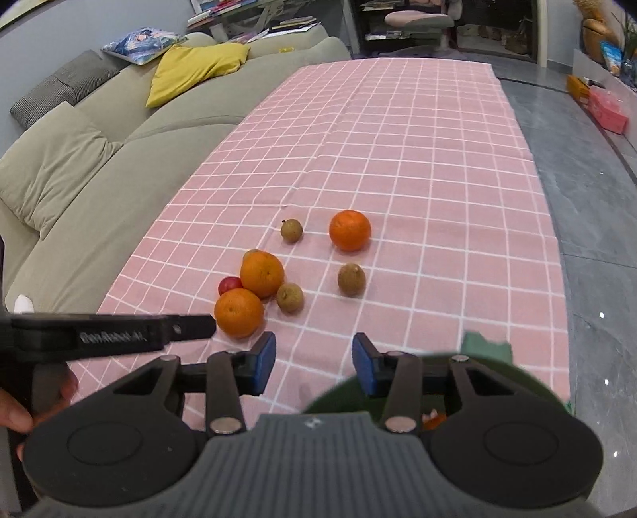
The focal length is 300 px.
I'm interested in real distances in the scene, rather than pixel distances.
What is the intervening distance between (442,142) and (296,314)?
13.52 inches

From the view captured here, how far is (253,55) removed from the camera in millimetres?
1190

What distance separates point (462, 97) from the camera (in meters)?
0.49

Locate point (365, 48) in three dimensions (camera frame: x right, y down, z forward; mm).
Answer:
(436, -1868, 1999)

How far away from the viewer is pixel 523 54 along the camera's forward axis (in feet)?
5.80

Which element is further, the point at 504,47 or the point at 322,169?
the point at 504,47

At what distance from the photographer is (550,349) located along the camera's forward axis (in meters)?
0.20

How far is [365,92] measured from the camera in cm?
57.7

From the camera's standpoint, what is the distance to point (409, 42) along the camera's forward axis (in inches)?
71.59

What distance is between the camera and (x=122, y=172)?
65.9 cm

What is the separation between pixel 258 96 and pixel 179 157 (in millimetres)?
322

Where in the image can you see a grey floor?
(589, 247)

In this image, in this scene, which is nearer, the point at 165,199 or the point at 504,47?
the point at 165,199

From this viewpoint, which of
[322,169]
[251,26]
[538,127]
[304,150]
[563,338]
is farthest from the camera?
[251,26]

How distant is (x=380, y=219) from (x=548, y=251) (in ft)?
0.66

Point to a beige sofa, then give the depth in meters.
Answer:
(80, 167), 0.693 meters

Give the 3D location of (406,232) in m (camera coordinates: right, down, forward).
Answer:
(0.101, -0.039, 0.316)

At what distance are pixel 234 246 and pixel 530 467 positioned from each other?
36.7 centimetres

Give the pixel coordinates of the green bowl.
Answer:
(530, 383)

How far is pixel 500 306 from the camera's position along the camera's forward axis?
237mm

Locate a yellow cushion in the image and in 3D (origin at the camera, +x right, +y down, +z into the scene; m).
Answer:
[191,68], at (-0.523, -0.853, 0.984)
